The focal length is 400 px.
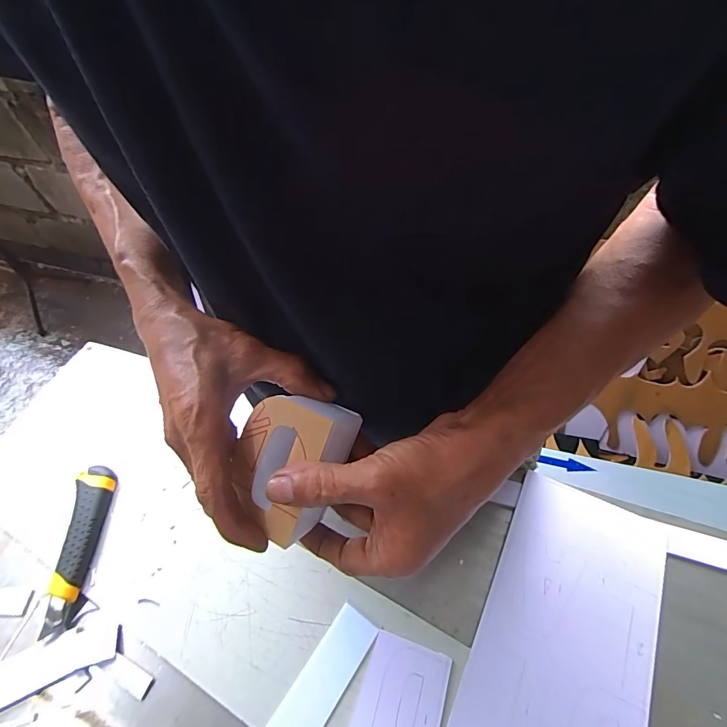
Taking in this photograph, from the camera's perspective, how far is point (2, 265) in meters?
1.540

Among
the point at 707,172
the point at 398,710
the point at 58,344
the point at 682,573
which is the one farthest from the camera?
the point at 58,344

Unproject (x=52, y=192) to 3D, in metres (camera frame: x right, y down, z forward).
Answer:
(-1.087, -0.598, 1.387)

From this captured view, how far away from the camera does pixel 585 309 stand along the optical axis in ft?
0.833

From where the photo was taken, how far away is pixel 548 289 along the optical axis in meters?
0.273

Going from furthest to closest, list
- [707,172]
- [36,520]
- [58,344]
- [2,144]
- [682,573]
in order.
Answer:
1. [58,344]
2. [2,144]
3. [36,520]
4. [682,573]
5. [707,172]

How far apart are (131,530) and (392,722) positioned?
31.7 cm

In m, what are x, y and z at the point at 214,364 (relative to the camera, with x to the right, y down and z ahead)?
(-0.091, 0.001, 0.243)

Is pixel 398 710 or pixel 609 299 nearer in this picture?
pixel 609 299

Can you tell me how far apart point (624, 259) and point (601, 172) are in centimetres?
5.6

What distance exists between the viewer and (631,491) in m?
1.115

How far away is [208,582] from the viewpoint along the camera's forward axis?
400 mm

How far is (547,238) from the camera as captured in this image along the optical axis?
0.903 ft

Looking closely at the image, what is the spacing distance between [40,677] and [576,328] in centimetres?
54.4

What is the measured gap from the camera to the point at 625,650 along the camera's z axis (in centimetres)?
34.8

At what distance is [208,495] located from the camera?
0.220 metres

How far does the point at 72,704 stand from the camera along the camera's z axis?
354 millimetres

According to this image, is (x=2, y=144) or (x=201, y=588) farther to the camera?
(x=2, y=144)

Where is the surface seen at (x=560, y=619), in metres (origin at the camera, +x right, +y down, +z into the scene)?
(0.181, 0.235, 0.364)

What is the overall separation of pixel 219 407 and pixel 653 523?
1.441 ft

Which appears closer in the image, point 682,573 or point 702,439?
point 682,573

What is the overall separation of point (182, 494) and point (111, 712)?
0.620 ft
